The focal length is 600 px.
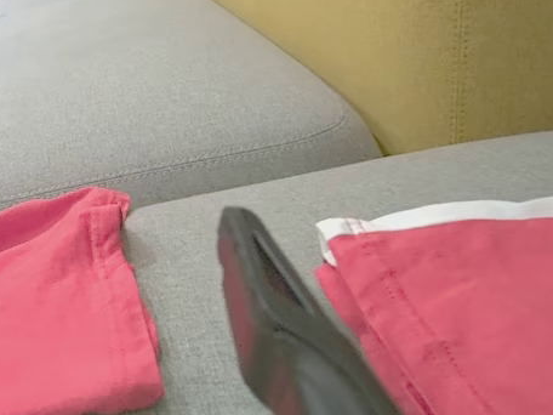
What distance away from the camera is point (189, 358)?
0.255m

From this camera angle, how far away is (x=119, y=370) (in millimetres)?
229

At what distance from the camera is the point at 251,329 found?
3.52 inches

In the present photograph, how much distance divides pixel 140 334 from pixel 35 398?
5.0cm

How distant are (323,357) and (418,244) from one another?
188 mm

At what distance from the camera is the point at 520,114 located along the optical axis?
1.886 feet

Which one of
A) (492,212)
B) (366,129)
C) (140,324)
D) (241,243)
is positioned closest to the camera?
(241,243)

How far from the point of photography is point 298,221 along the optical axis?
364 millimetres

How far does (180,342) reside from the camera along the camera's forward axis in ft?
0.870

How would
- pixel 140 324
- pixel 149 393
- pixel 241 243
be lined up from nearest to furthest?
pixel 241 243
pixel 149 393
pixel 140 324

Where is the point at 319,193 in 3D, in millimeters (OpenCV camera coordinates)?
(25, -9, 402)

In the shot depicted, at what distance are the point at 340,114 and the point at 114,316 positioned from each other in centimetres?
40.8

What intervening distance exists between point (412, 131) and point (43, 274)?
0.421 m

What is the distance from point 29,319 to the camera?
255 mm

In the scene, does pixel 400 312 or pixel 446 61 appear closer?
pixel 400 312

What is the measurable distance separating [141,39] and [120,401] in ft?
2.322

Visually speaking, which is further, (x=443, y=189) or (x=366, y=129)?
(x=366, y=129)

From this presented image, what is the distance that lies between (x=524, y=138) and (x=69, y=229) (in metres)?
0.329

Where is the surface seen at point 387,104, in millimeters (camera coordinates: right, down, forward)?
(102, -99, 631)

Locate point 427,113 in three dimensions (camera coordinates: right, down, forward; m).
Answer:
(0.129, -0.085, 0.597)

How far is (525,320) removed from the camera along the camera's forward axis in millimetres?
227

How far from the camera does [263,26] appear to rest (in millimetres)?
1000

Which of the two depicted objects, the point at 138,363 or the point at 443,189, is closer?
the point at 138,363
